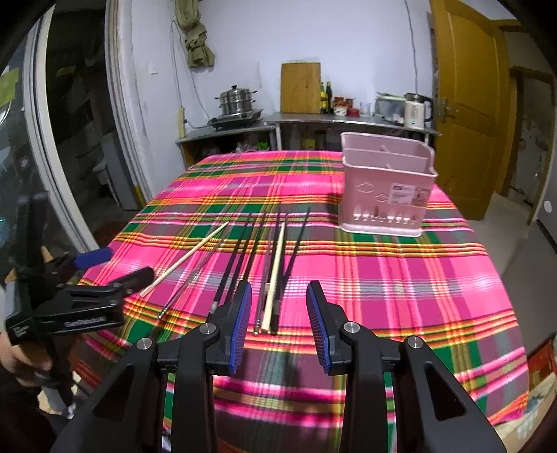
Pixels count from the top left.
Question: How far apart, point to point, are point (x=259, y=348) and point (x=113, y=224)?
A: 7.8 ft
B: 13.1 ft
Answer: A: 7.8 ft

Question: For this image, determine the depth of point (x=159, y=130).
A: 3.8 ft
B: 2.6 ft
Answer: A: 3.8 ft

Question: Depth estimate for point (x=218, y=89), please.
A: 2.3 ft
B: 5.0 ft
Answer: B: 5.0 ft

